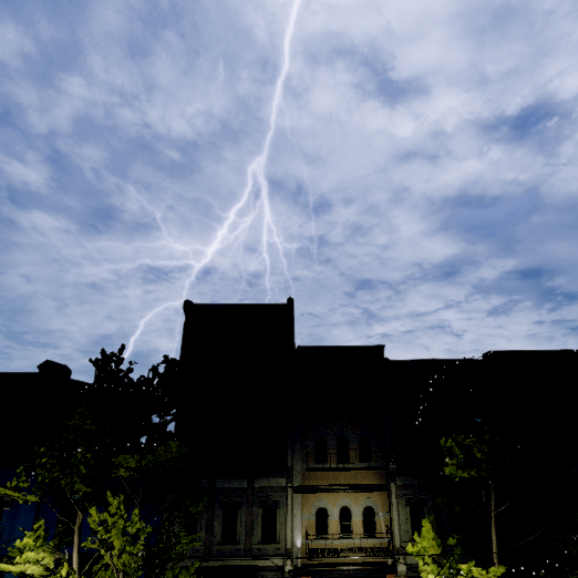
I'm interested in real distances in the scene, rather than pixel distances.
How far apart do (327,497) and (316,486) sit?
2.25 ft

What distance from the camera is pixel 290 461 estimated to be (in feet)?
48.6

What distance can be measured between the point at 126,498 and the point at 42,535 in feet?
17.5

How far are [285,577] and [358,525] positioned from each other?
3415mm

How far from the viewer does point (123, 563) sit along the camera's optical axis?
10253 mm

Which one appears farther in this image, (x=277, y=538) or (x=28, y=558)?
(x=277, y=538)

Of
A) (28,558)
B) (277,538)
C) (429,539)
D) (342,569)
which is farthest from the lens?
(277,538)

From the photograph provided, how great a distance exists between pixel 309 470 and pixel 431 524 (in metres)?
4.73

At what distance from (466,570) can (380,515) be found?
565 cm

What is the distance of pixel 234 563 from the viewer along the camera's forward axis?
1329cm

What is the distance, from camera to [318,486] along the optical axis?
1437 cm

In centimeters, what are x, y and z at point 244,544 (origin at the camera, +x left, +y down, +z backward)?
(174, 1034, -1368)

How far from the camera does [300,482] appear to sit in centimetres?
1452

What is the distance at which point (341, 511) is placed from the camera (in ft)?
46.9

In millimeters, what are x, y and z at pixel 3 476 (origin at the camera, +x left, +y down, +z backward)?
(11787, 7987, -15134)

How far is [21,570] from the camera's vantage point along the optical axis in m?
10.6

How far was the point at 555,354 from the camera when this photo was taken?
16.2 meters

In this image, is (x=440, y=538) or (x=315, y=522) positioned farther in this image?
(x=315, y=522)

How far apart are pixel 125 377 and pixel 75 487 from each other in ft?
11.4

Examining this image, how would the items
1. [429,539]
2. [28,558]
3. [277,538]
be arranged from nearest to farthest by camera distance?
[28,558] → [429,539] → [277,538]

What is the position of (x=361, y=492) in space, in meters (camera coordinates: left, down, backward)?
(-3.13, 8.79, -14.36)

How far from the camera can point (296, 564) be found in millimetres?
13371

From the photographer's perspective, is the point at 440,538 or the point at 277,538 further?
the point at 277,538
